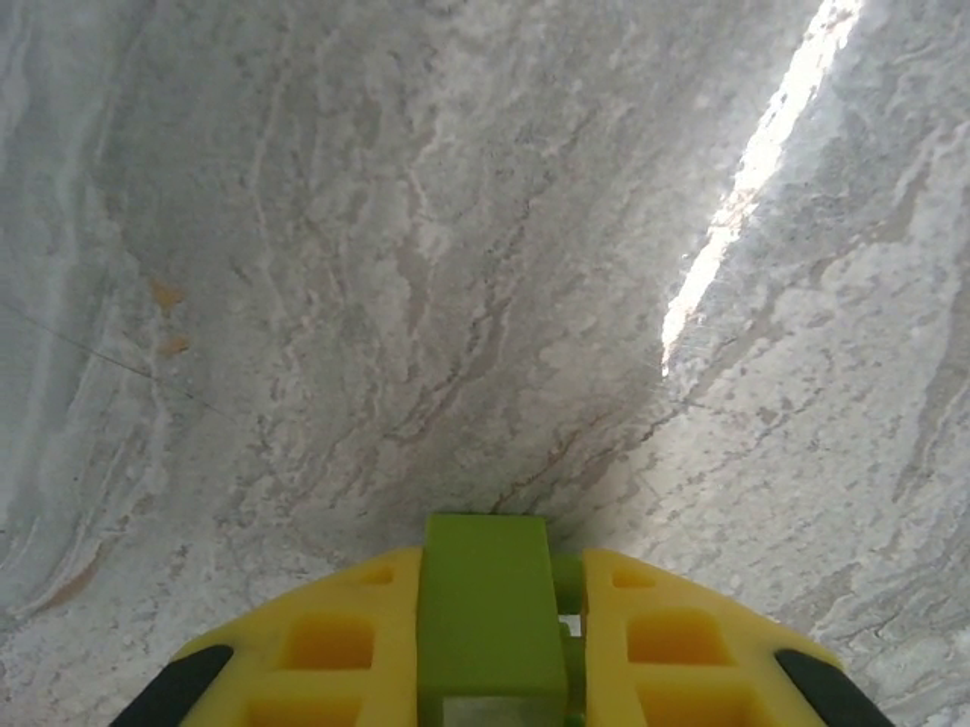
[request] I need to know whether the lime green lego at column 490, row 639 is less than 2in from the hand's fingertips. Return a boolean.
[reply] true
